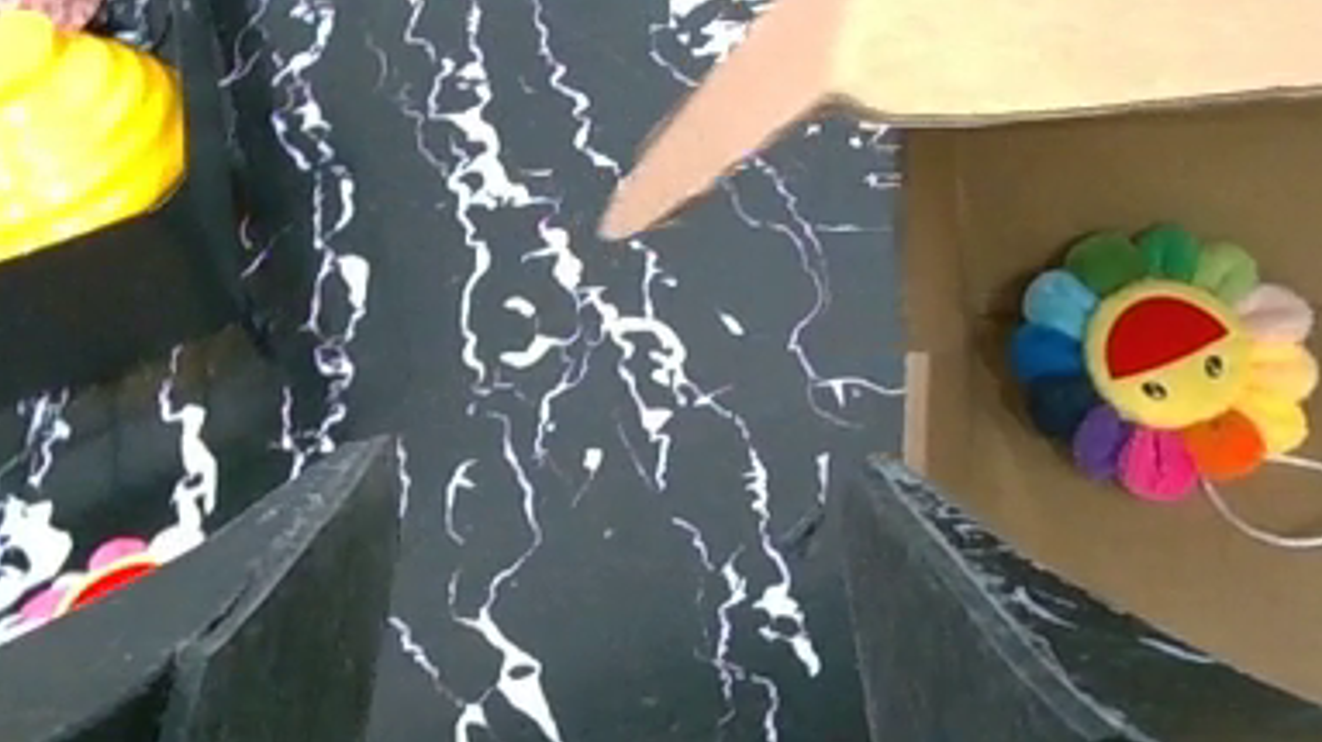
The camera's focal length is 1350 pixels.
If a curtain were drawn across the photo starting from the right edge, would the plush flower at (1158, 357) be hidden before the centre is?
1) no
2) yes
2
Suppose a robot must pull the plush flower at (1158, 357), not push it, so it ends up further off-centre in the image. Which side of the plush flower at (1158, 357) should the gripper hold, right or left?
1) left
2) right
2
